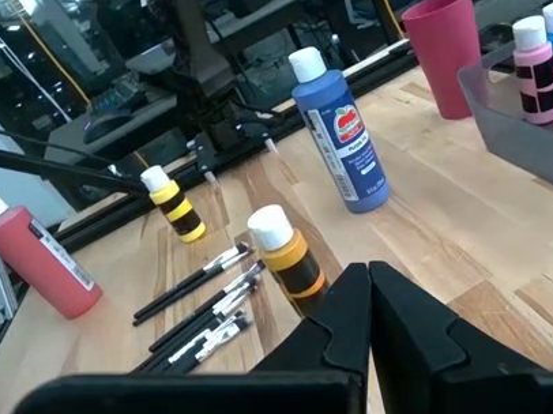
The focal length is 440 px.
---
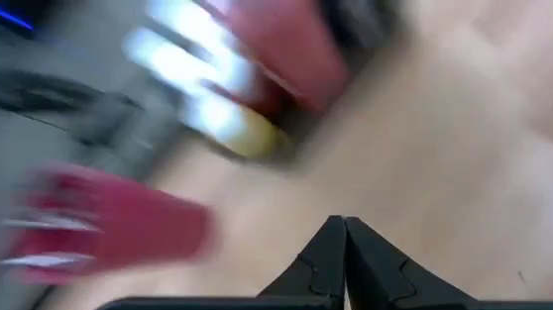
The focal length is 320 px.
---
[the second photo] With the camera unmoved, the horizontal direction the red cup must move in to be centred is right.
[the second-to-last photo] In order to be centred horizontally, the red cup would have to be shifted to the left.
